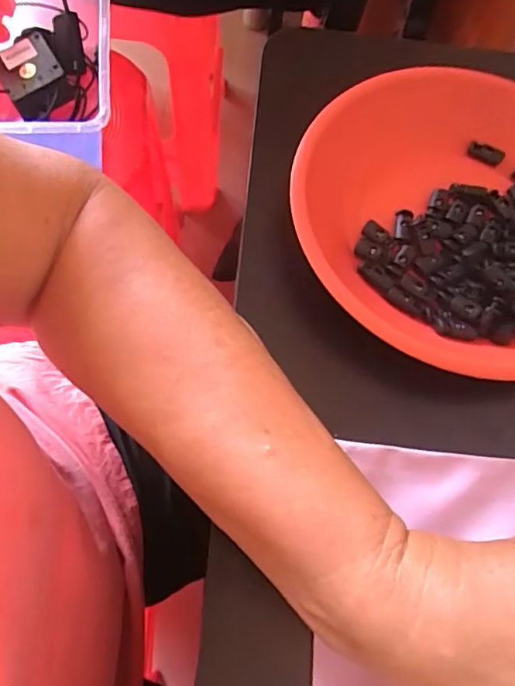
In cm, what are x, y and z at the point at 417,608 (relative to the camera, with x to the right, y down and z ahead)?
(4.8, 8.1, 17.5)

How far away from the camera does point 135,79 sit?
708 mm

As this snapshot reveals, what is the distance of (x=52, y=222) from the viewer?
237 mm

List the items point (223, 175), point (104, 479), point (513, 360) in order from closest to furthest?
point (513, 360)
point (104, 479)
point (223, 175)

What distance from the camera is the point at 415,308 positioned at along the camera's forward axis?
30.0 centimetres

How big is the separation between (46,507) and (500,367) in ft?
0.723

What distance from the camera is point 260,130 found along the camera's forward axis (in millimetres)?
363

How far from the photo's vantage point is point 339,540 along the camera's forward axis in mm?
188

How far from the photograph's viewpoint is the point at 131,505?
0.407 meters

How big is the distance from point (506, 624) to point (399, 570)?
0.032 m

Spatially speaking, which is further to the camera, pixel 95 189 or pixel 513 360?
pixel 513 360

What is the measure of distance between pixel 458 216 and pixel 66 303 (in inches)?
8.94

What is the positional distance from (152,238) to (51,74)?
1.609 ft

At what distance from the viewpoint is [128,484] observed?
0.410 metres

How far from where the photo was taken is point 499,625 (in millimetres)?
168

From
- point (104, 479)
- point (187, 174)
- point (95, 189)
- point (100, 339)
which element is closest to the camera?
point (100, 339)

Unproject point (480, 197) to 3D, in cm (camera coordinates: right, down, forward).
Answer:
(13.0, -8.7, 32.8)

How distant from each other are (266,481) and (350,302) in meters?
0.113

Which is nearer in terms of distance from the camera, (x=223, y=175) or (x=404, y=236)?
(x=404, y=236)

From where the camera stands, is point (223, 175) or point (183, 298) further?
point (223, 175)

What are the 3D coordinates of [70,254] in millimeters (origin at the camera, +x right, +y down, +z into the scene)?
(-87, -41, 239)

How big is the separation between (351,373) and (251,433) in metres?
0.118

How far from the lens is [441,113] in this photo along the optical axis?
34.0 centimetres
